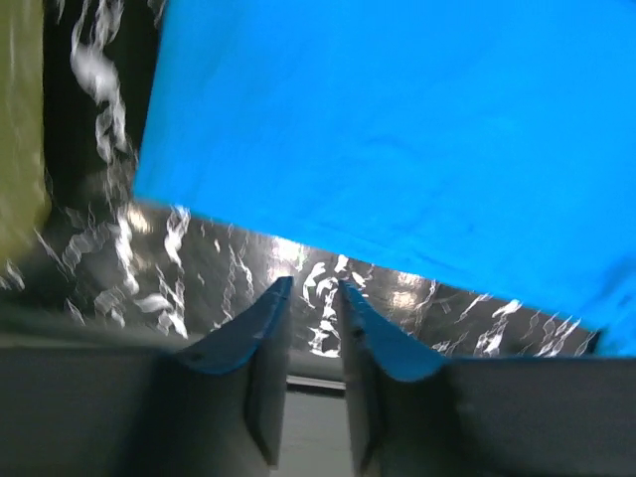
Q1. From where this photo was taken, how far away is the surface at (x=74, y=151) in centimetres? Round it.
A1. 24 cm.

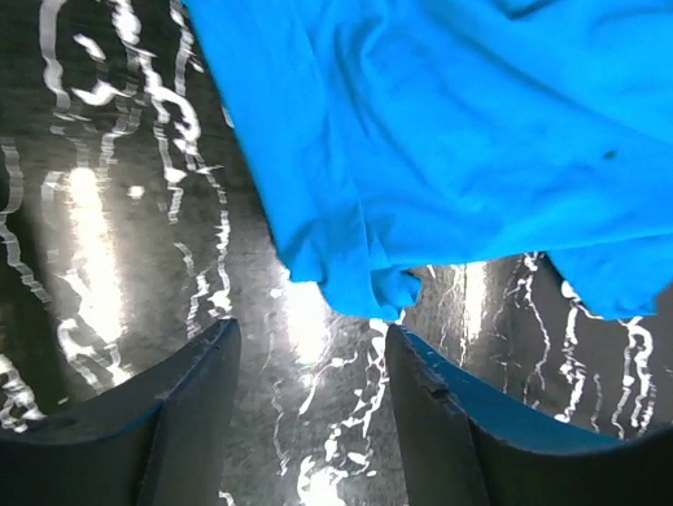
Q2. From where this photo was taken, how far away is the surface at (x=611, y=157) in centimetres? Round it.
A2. 29 cm.

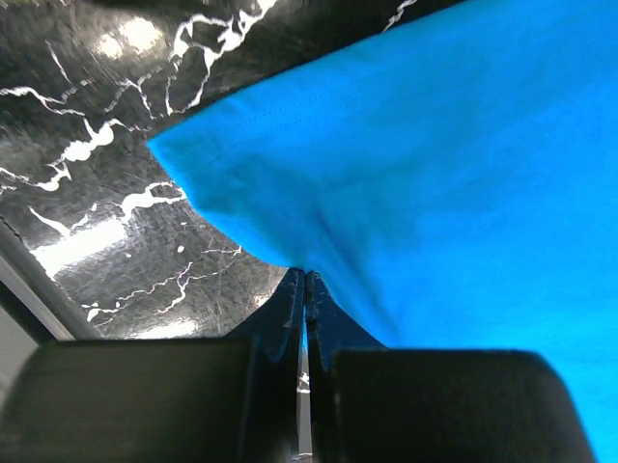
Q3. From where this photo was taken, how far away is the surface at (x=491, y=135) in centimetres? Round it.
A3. 15 cm.

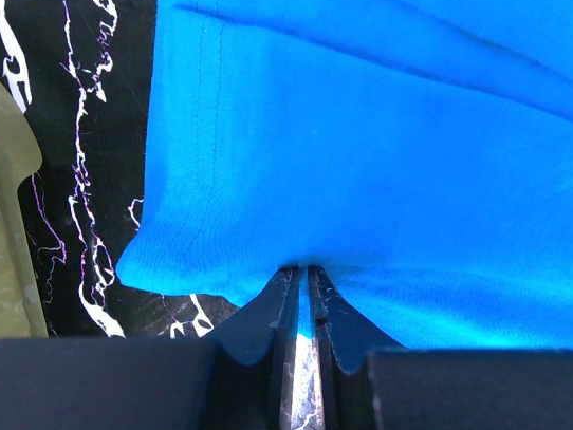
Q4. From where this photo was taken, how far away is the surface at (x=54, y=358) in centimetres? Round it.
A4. 3 cm.

